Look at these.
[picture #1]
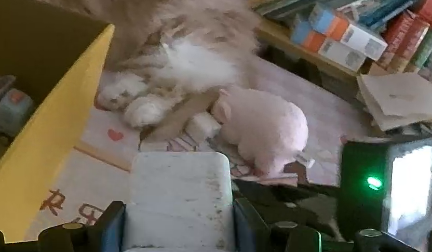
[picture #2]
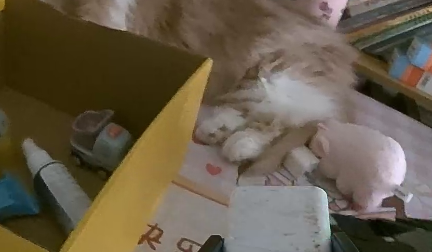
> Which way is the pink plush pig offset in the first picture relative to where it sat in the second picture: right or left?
Left
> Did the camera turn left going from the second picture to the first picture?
No
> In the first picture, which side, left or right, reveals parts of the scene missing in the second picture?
Right
